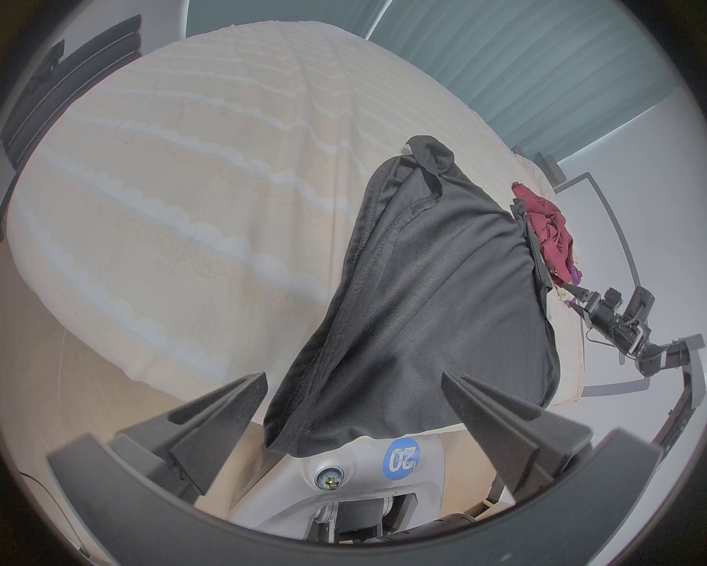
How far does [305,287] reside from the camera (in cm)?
13.4

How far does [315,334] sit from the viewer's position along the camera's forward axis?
12.5 centimetres

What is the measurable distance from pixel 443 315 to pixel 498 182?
513mm

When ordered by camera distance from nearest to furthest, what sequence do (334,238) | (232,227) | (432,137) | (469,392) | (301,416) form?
(469,392) < (301,416) < (232,227) < (334,238) < (432,137)

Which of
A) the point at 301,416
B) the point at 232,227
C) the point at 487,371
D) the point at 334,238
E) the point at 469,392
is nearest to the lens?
the point at 469,392

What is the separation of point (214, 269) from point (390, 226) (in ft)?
0.49

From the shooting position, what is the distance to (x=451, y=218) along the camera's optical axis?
22.9 centimetres

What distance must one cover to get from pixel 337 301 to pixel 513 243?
0.41 meters

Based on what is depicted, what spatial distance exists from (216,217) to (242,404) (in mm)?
125

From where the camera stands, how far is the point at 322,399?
11.6 cm

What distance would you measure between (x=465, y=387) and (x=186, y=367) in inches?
6.15

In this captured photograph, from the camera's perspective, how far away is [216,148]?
0.424 ft

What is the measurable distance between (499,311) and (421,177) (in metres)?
0.21

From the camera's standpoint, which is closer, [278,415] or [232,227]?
[278,415]

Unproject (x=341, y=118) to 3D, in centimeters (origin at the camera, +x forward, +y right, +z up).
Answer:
(20.4, -1.4, 21.7)

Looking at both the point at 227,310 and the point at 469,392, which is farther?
the point at 227,310

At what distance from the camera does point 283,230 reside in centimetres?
13.7

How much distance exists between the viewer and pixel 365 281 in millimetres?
150

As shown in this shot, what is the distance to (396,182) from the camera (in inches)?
7.84

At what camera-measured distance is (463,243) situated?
22.7 centimetres

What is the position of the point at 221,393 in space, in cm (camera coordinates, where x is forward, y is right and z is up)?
(6.3, -5.4, -4.6)

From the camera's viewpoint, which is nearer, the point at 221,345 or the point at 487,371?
the point at 221,345

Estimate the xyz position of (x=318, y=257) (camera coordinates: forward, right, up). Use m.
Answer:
(0.144, -0.026, 0.019)
